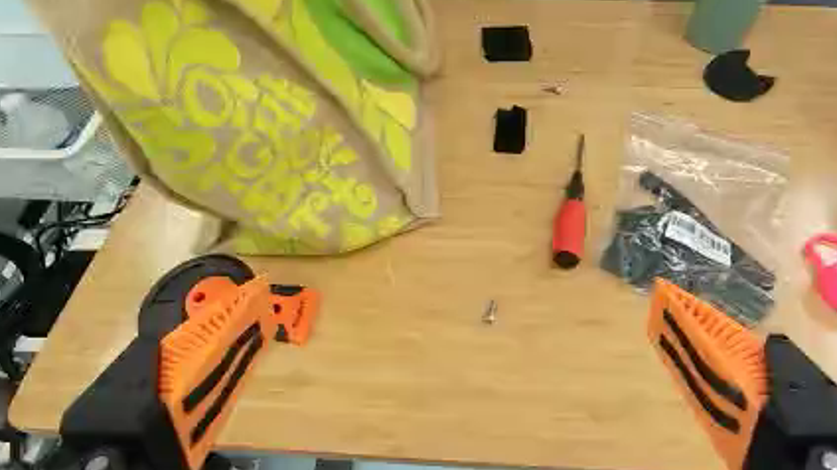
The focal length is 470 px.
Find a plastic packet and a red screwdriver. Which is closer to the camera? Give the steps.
Plastic packet: pixel (699, 194), depth ≈ 45.2 cm
Red screwdriver: pixel (571, 218), depth ≈ 40.9 cm
Comparison: 40.9 < 45.2
Answer: red screwdriver
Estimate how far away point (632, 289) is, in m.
0.393
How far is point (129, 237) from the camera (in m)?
0.422
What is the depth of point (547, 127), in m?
0.516
